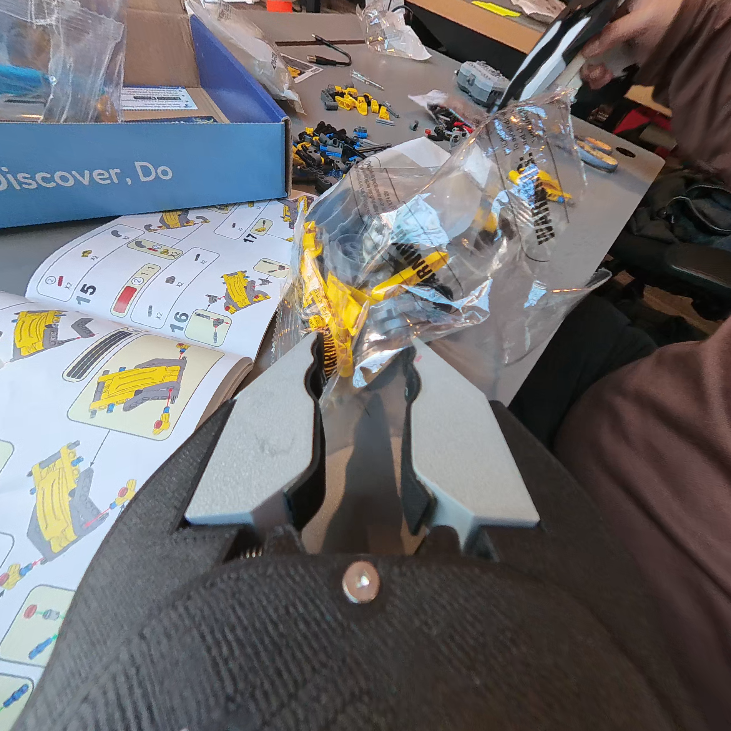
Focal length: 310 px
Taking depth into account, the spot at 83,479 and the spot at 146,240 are 154 mm apart.
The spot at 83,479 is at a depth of 112 mm.
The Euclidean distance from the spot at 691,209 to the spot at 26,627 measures 1344 mm.
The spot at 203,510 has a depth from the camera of 64 mm.
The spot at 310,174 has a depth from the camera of 287 mm.
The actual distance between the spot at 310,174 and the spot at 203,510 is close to 305 mm.
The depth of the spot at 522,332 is 216 mm.
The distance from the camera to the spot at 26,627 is 95 mm.
